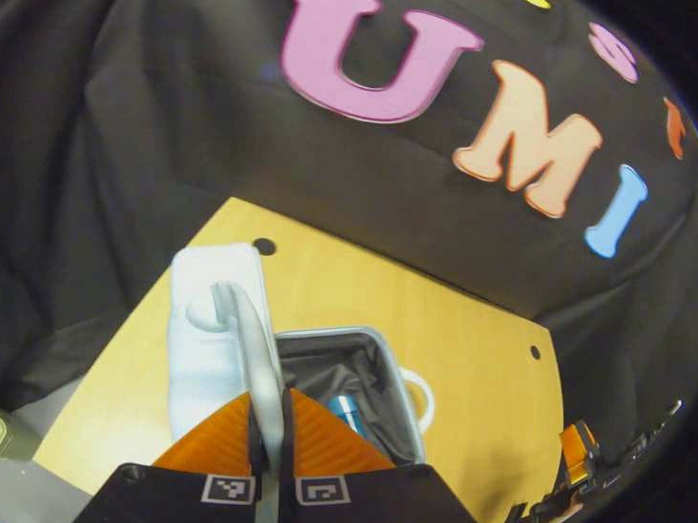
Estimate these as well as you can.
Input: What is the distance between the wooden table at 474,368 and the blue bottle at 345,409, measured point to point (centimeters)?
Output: ~37.8 centimetres
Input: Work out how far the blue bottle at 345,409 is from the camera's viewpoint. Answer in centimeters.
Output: ~40.6 centimetres
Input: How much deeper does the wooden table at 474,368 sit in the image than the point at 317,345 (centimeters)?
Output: ~18.0 centimetres
